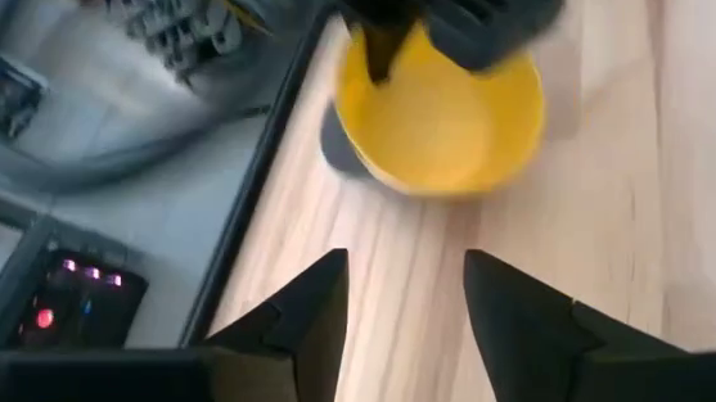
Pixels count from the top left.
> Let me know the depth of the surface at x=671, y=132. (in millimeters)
Around 256 millimeters
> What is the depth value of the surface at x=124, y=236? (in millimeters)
Around 2947 millimeters
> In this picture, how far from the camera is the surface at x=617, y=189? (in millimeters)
Around 260 millimeters
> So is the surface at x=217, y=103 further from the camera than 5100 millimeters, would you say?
No
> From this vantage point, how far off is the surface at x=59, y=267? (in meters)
Around 2.216 meters
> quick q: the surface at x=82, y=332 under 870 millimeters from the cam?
No
